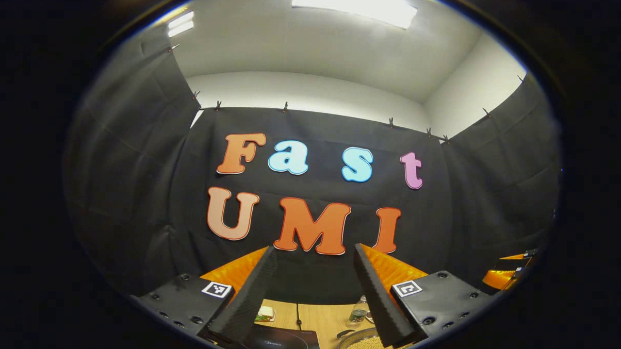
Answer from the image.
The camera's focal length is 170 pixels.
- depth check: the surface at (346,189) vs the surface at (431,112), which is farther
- I think the surface at (431,112).
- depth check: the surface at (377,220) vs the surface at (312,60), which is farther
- I think the surface at (312,60).
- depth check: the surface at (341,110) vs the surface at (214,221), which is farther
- I think the surface at (341,110).
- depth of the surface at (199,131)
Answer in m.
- 0.882 metres from the camera.
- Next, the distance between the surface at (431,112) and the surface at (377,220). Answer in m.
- Around 2.571 metres, point to point.
